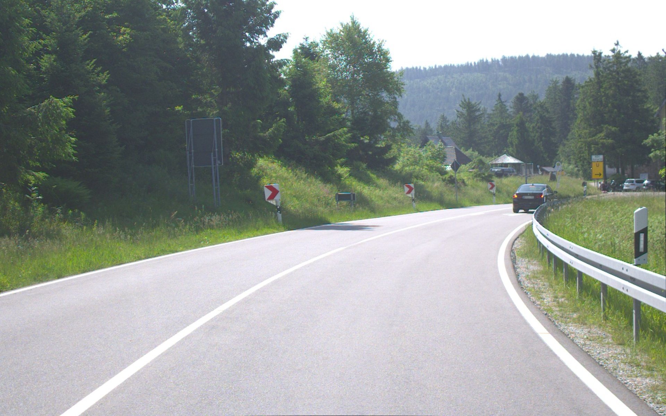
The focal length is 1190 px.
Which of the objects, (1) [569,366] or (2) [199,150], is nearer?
(1) [569,366]

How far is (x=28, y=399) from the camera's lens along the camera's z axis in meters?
8.39

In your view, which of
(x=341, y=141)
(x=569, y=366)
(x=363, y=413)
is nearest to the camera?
(x=363, y=413)

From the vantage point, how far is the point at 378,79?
7768 centimetres

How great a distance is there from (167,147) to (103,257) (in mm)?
23157

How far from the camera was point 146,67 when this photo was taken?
42.4 metres

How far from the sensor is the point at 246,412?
7951 millimetres

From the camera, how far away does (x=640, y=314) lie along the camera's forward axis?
40.9 feet

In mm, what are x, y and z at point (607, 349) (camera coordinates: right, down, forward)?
(2702, 1414, 11585)

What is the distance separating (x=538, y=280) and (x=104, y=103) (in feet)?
67.6

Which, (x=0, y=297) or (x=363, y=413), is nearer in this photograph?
(x=363, y=413)

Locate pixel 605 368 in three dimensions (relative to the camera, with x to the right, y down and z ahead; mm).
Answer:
(2371, 1408, 10240)

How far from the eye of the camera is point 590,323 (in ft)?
44.5

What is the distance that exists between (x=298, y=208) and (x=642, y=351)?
37.1 m

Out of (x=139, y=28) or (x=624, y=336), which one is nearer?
(x=624, y=336)

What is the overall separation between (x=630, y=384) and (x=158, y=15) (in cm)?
3386

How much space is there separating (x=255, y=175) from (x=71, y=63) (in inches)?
452

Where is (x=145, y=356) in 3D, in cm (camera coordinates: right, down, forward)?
(-162, 132, 1036)

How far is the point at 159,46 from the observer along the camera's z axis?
144 ft

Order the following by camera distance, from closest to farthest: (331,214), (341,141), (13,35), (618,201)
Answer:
1. (13,35)
2. (331,214)
3. (618,201)
4. (341,141)

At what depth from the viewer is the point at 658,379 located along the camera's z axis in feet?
31.8

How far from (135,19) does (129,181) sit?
654cm

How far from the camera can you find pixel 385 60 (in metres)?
78.8
